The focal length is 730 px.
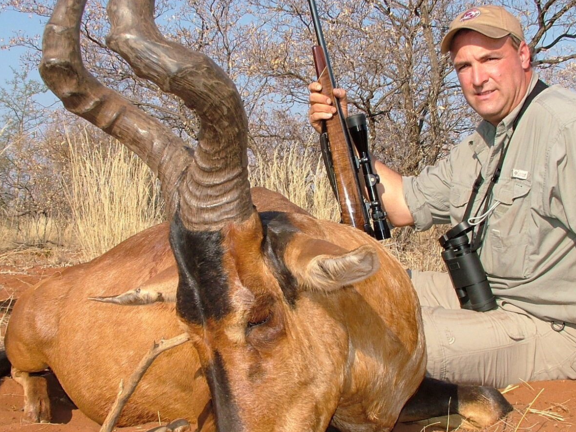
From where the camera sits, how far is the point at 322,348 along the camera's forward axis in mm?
3101

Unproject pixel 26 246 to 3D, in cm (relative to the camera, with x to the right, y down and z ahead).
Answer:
(-452, 52, 1268)

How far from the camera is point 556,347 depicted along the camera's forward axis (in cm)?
445

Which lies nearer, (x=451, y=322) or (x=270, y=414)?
(x=270, y=414)

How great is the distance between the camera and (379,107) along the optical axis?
1443 cm

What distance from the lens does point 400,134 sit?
1322cm

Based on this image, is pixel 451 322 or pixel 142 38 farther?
pixel 451 322

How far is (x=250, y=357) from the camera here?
9.48 ft

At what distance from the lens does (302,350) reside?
118 inches

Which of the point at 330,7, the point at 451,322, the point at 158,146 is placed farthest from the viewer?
the point at 330,7

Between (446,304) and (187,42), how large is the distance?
13529 mm

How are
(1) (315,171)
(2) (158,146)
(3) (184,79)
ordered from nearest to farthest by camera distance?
1. (3) (184,79)
2. (2) (158,146)
3. (1) (315,171)

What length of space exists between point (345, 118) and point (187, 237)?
2.60 metres

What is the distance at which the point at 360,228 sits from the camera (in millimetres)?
5176

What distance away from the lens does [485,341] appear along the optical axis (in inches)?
173

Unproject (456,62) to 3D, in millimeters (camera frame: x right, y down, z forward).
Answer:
(1109, -1011, 4771)

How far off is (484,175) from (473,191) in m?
0.12

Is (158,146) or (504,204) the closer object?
(158,146)

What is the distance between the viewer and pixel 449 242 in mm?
4686

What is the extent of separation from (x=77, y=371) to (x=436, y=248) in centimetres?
634

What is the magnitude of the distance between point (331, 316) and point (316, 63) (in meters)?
2.95

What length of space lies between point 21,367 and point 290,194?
218 inches

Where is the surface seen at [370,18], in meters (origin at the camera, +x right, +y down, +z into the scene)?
(1.79, -4.30, 15.67)
